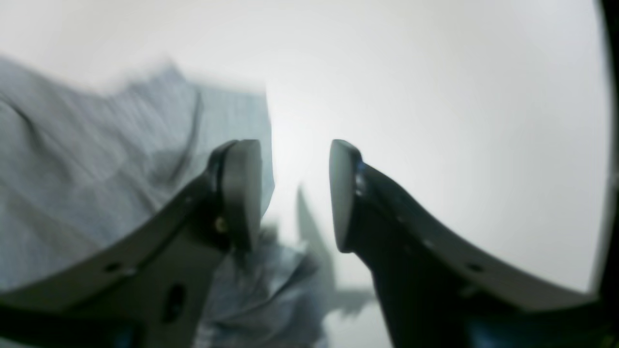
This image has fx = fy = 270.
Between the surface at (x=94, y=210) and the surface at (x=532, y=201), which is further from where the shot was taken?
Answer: the surface at (x=532, y=201)
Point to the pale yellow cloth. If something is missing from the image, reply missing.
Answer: missing
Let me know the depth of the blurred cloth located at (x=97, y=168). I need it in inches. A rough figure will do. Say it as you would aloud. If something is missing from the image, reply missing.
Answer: seven inches
